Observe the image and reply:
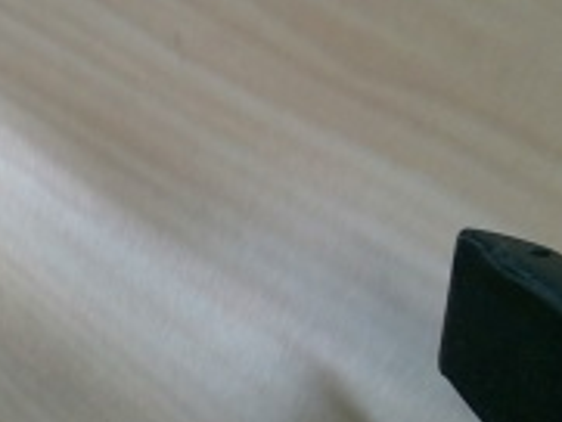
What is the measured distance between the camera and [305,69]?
0.155 m

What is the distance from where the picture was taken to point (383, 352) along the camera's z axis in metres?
0.128

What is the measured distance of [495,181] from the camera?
153 millimetres

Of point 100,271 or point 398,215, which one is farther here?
point 398,215

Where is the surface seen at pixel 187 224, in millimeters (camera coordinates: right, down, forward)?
(-18, 3, 129)

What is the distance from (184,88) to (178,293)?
4.7 centimetres

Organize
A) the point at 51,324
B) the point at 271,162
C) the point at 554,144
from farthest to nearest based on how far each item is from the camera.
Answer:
the point at 554,144 → the point at 271,162 → the point at 51,324

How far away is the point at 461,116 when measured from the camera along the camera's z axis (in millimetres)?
159

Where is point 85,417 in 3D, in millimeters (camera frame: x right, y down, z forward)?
(-32, 34, 107)

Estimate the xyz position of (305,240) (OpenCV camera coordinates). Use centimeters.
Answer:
(0.4, 0.6, 13.4)

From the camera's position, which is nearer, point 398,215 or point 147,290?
point 147,290

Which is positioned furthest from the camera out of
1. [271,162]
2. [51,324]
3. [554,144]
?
[554,144]

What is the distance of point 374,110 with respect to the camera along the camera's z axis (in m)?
0.154

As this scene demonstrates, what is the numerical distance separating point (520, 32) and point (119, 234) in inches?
4.37

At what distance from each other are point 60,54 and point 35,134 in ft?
0.072

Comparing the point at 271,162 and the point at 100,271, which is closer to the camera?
the point at 100,271

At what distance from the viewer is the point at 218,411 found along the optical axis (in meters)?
0.114

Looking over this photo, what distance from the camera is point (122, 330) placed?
116 millimetres

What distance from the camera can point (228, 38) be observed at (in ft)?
0.504

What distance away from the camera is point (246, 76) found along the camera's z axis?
0.492ft

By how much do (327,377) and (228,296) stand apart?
2.2cm

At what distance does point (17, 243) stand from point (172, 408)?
0.041m

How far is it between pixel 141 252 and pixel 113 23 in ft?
0.186
